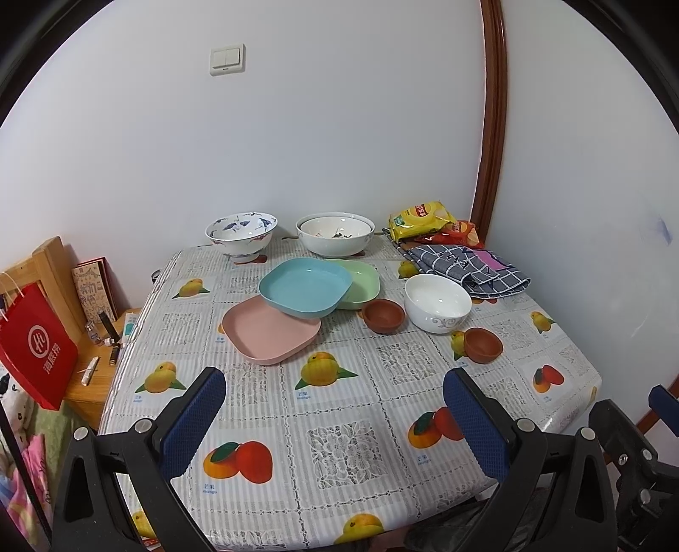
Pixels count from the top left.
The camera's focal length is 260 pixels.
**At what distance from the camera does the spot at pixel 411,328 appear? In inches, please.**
about 17.1 inches

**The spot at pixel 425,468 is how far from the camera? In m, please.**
about 0.236 metres

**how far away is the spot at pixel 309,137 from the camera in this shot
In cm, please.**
about 58.6 centimetres

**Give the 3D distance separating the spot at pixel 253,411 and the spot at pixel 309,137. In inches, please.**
about 24.6 inches

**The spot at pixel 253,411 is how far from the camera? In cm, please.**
about 29.4 centimetres

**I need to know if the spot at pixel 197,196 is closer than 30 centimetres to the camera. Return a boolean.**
false

